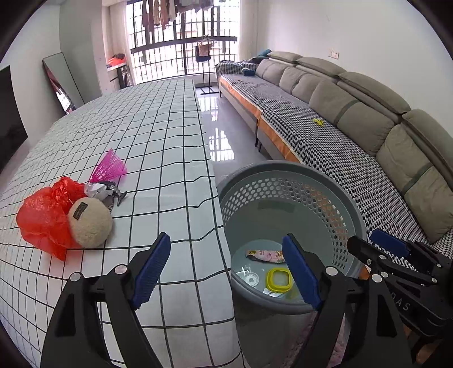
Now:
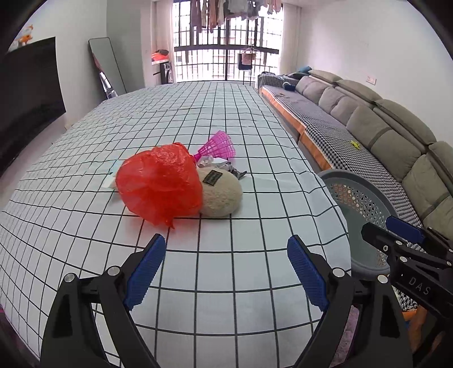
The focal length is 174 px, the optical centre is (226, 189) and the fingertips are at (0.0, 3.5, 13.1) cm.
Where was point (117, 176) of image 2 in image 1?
[18, 220]
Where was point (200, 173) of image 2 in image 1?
[73, 208]
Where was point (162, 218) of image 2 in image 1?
[54, 252]
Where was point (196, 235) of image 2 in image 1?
[79, 264]
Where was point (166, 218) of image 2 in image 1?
[56, 252]
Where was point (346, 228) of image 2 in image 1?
[228, 261]
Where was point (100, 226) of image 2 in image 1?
[32, 258]
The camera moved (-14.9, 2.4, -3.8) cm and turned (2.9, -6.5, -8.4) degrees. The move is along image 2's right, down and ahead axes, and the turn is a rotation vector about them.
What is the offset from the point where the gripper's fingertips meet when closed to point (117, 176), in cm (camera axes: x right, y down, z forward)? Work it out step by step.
In image 1: (18, 220)
Lens distortion: too large to triangulate
Depth by eye ≈ 15.9 cm
Right of the camera ≈ -11.7 cm
Down from the camera ≈ -1.4 cm
Offset = (right, down, depth) - fingertips = (-11.7, -1.4, 15.9) - (0.0, 3.5, 13.1) = (-11.7, -4.9, 2.8) cm
Is that point where the fingertips would close? no
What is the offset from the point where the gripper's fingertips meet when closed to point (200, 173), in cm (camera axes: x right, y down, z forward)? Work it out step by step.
In image 1: (73, 208)
Lens distortion: too large to triangulate
Depth by eye ≈ 21.7 cm
Right of the camera = (x - centre x) × depth / focal length = (200 - 226) × 21.7 / 174 = -3.2 cm
Down from the camera = (y - centre y) × depth / focal length = (173 - 189) × 21.7 / 174 = -2.0 cm
Offset = (right, down, depth) - fingertips = (-3.2, -2.0, 21.7) - (0.0, 3.5, 13.1) = (-3.2, -5.5, 8.6) cm
Is that point where the fingertips would close? no
